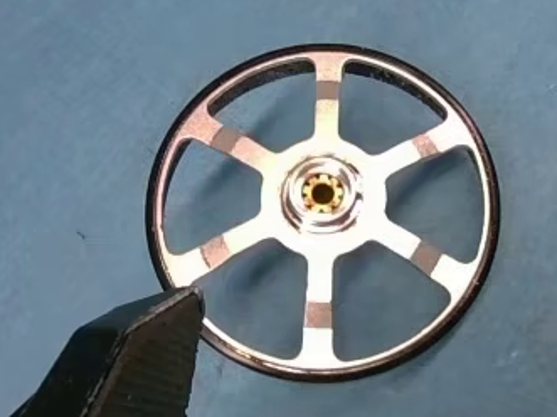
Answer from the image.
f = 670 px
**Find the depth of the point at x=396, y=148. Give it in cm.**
16.0cm

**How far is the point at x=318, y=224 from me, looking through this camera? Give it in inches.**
6.1in

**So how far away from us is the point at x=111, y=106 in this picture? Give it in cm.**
22.1cm

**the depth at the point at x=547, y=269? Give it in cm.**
14.5cm

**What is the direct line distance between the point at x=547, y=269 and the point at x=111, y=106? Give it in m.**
0.145m

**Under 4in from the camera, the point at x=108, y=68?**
No

